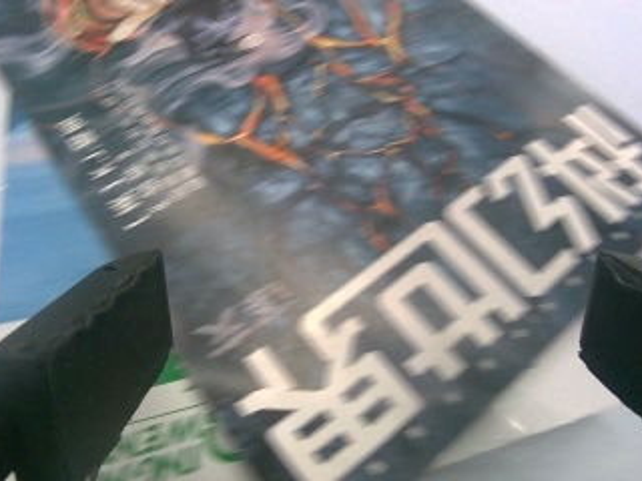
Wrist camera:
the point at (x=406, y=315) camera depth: 13.2 centimetres
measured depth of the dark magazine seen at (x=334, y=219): 14.6 centimetres
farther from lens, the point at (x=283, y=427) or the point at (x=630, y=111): The point at (x=630, y=111)
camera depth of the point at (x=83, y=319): 6.4 centimetres
